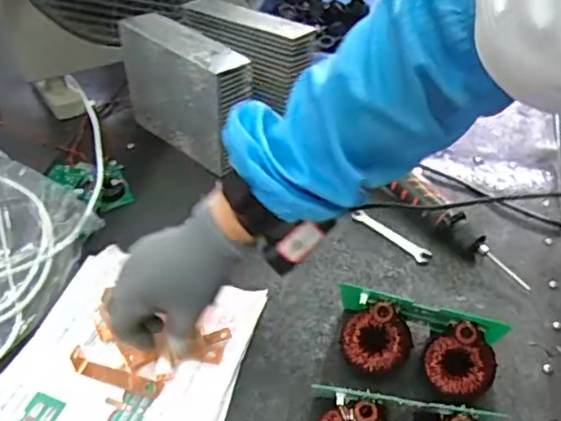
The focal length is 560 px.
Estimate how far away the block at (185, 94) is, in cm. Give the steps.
Edge pixels: (119, 27), (250, 93)
Physical span ≈ 20.2 cm
Span in the image = √((250 - 119)² + (93 - 27)²) = 147 px
Distance from the camera = focal length × physical span / span in the image = 560 × 20.2 / 147 = 77.0 cm
